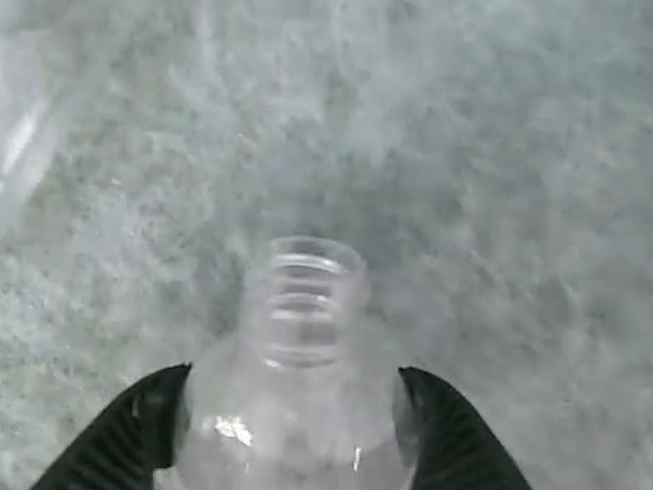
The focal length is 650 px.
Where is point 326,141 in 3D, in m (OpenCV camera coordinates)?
(0.000, -0.018, 0.117)

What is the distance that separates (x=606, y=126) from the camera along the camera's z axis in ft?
0.37

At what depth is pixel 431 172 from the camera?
4.67 inches

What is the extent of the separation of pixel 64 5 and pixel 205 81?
0.084 feet

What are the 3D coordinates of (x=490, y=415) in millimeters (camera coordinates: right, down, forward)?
(36, 37, 140)

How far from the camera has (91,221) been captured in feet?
0.41

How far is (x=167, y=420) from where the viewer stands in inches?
4.46

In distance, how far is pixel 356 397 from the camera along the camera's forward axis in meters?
0.12

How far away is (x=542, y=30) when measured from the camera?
0.11 metres

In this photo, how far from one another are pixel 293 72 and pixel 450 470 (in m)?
0.07

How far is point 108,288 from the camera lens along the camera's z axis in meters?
0.13

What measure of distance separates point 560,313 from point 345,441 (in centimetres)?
5.0

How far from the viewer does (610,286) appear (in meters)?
0.13

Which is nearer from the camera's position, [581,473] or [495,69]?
[495,69]

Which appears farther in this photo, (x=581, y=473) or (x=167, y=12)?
(x=581, y=473)

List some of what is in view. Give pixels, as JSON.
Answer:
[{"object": "clear bottle", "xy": [299, 443]}]

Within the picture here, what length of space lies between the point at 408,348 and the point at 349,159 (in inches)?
1.65
